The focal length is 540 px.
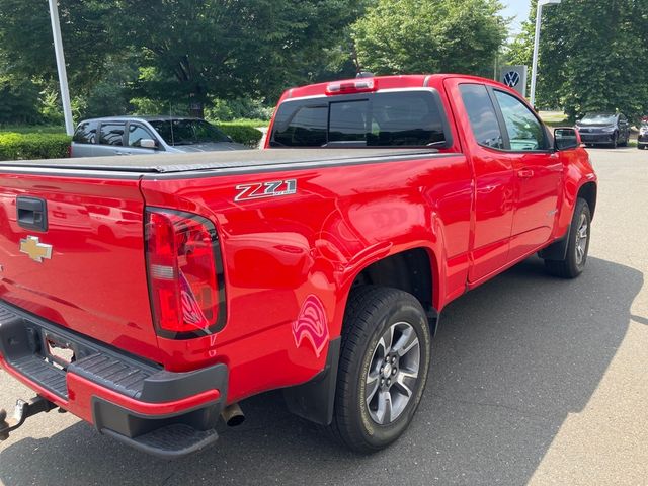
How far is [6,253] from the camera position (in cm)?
258

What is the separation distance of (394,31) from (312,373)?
31.1 m

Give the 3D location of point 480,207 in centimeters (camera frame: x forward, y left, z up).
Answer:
(351, -102, 23)

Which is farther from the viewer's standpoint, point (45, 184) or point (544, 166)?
point (544, 166)

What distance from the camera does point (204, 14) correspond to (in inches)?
519

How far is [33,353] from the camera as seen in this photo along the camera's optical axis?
8.41ft

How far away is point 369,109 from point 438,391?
199 cm

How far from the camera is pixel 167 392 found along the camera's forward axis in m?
1.86

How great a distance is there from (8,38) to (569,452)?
1599 centimetres

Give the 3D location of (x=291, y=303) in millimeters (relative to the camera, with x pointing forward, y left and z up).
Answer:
(2178, 133, -244)

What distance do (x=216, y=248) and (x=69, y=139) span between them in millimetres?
12882

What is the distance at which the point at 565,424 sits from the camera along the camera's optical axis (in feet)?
9.89

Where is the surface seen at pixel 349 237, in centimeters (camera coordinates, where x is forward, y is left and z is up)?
(243, -12, 3)

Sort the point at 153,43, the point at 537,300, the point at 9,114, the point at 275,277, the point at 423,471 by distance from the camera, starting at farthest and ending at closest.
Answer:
the point at 9,114
the point at 153,43
the point at 537,300
the point at 423,471
the point at 275,277

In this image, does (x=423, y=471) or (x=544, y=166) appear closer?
(x=423, y=471)

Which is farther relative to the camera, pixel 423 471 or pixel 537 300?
pixel 537 300

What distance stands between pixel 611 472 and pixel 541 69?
35.2 meters

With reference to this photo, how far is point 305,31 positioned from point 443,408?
13.7 metres

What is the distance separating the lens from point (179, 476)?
2.63 m

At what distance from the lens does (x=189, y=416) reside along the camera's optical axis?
1.98 meters

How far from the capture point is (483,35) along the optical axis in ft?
97.8

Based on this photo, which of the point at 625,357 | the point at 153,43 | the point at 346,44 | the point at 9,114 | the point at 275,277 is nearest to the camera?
the point at 275,277

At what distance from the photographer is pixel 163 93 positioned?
16.3 meters
